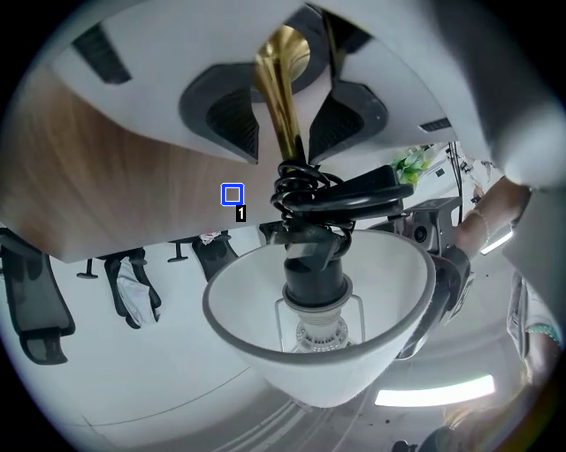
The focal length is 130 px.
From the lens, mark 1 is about 34 centimetres away.
